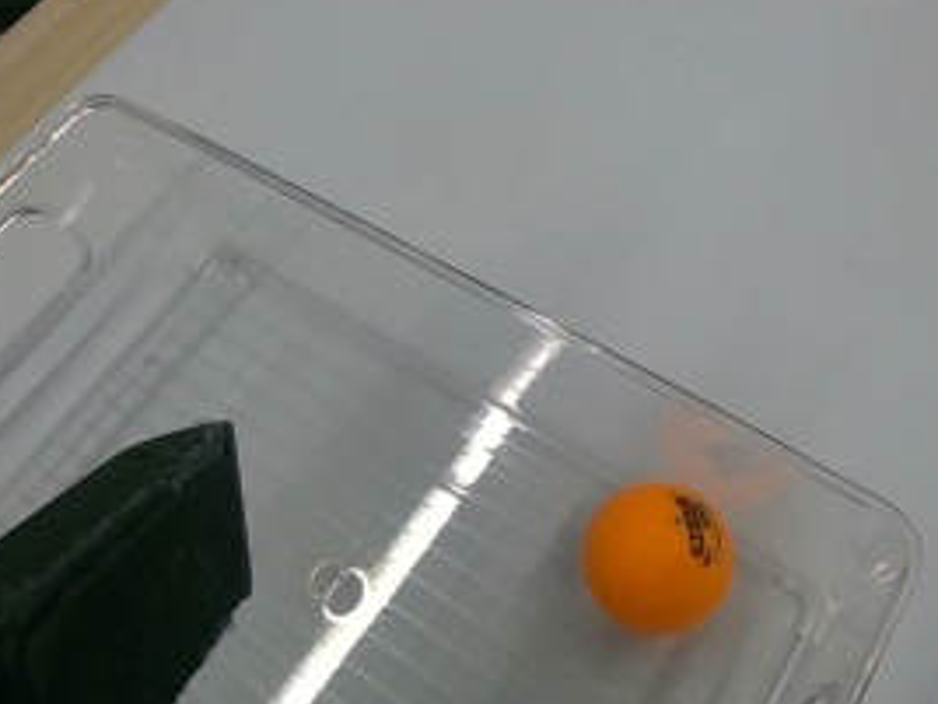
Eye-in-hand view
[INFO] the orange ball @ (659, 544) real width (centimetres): 3.7
